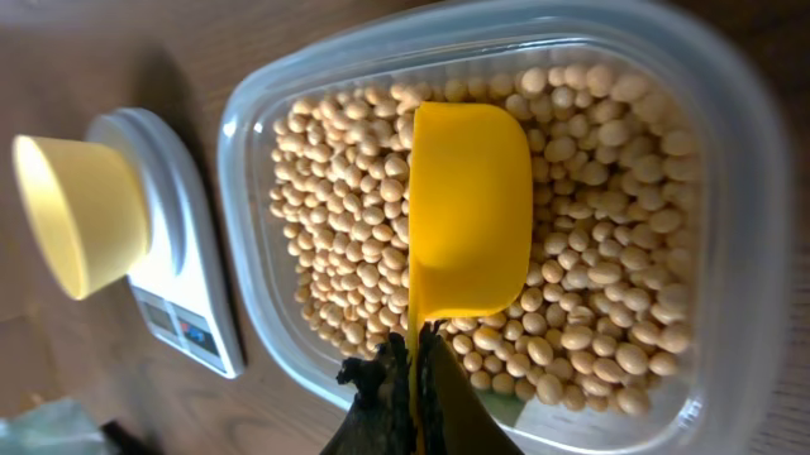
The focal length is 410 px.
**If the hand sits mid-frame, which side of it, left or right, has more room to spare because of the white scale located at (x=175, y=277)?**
right

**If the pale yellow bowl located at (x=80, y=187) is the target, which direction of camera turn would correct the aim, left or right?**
left

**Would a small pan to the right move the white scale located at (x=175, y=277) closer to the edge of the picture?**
yes

